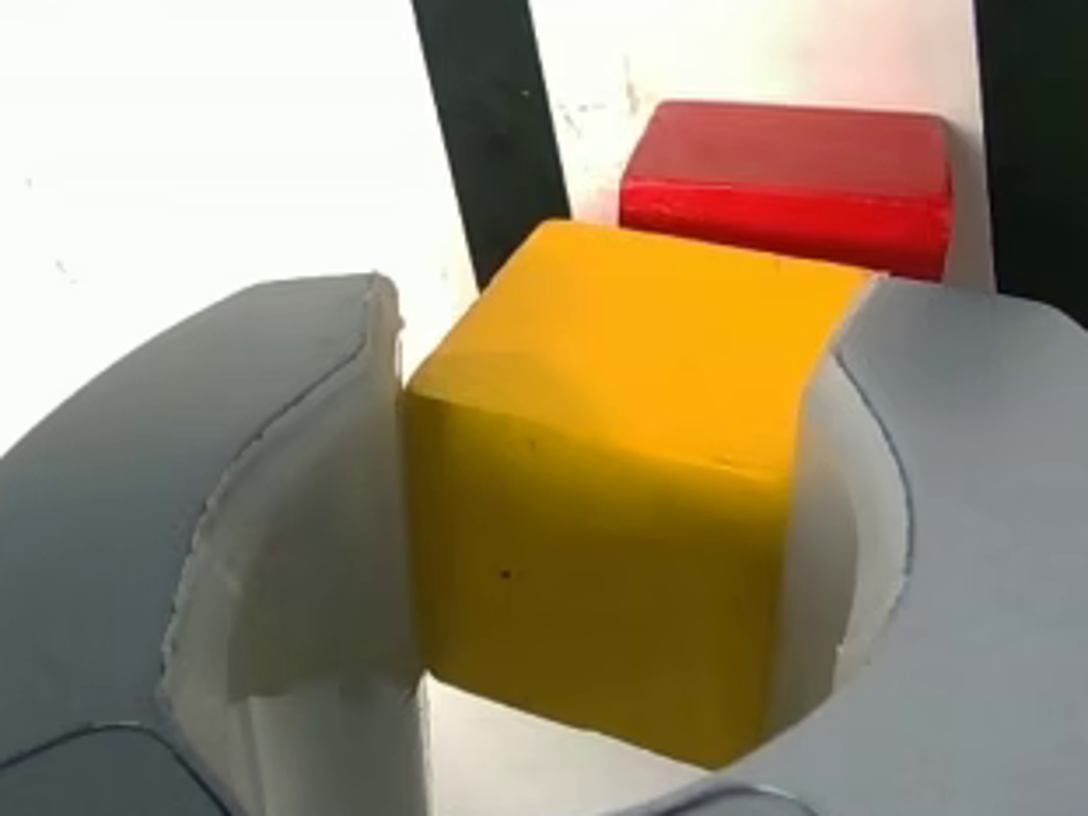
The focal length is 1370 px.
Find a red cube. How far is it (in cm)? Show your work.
Location: (851, 187)
Endpoints: (639, 145), (948, 202)
Span in the image = √((948 − 639)² + (202 − 145)²) = 314 px
Physical span ≈ 4.1 cm
Distance = focal length × physical span ÷ span in the image = 1370 × 4.1 ÷ 314 = 17.9 cm
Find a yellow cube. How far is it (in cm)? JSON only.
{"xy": [554, 562], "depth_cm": 12.1}
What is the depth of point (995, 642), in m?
0.070
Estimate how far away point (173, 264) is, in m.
0.244
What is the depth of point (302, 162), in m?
0.228
